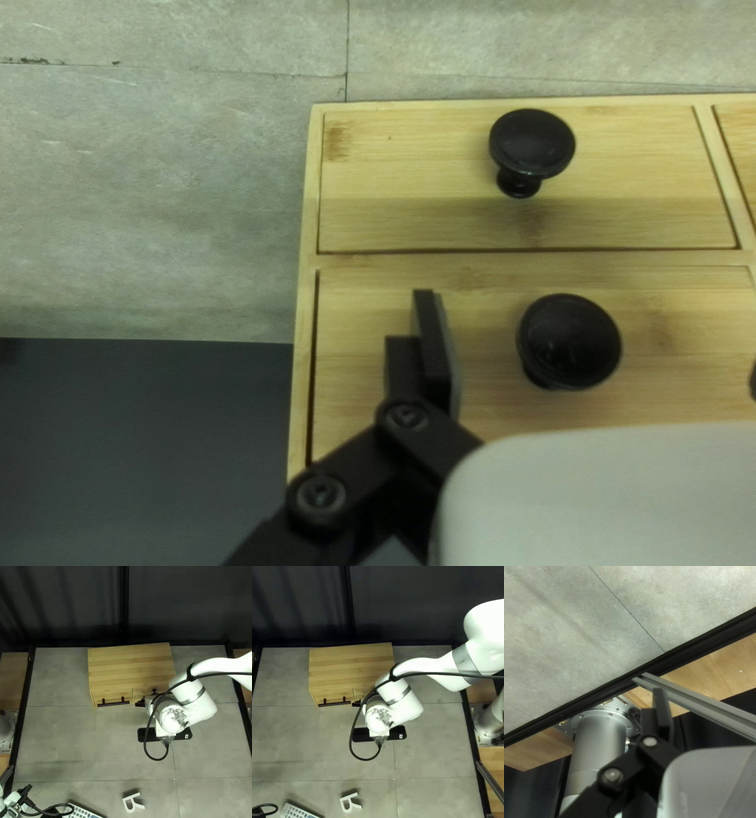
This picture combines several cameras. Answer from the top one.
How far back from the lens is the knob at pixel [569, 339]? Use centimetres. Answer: 17.6 cm
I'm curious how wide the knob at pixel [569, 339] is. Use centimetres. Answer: 3.1 cm
